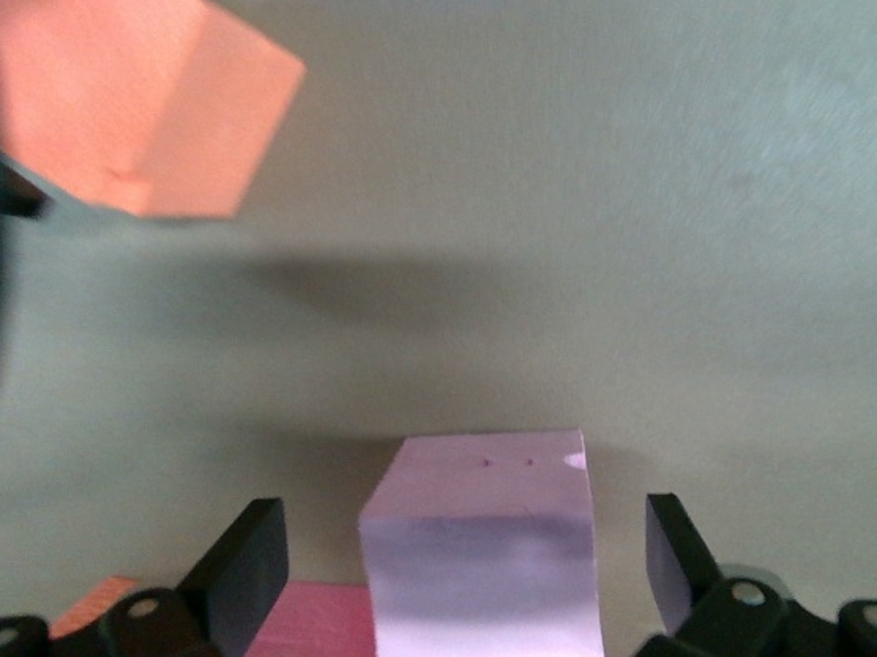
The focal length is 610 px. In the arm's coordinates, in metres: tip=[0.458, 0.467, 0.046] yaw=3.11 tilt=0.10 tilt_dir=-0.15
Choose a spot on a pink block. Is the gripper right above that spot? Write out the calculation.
Pink block: at (480, 547)
Where the gripper would land: (468, 503)
Gap right in the picture ≈ 0.004 m
Gap up in the picture ≈ -0.005 m
Picture right, in the arm's axes = (cos(yaw), sin(yaw)) = (cos(3.11), sin(3.11)) = (-1.000, 0.032)
Picture up, in the arm's axes = (-sin(yaw), cos(yaw)) = (-0.032, -1.000)
Move = gap right * picture right + gap up * picture up = 0.004 * (-1.000, 0.032) + (-0.005) * (-0.032, -1.000) = (-0.004, 0.005) m
Target = tip + move = (0.458, 0.467) + (-0.004, 0.005) = (0.454, 0.472) m
Length of the move = sqrt((-0.004)^2 + 0.005^2) = 0.006 m
Lined up (within 0.02 m)? 0.006 < 0.02, so yes
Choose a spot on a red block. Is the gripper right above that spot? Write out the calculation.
Red block: at (325, 618)
Where the gripper would land: (468, 503)
Gap right in the picture ≈ -0.056 m
Gap up in the picture ≈ -0.059 m
Picture right, in the arm's axes = (cos(yaw), sin(yaw)) = (cos(3.11), sin(3.11)) = (-1.000, 0.032)
Picture up, in the arm's axes = (-sin(yaw), cos(yaw)) = (-0.032, -1.000)
Move = gap right * picture right + gap up * picture up = -0.056 * (-1.000, 0.032) + (-0.059) * (-0.032, -1.000) = (0.058, 0.057) m
Target = tip + move = (0.458, 0.467) + (0.058, 0.057) = (0.516, 0.524) m
Length of the move = sqrt(0.058^2 + 0.057^2) = 0.081 m
Lined up (within 0.02 m)? 0.081 >= 0.02, so no
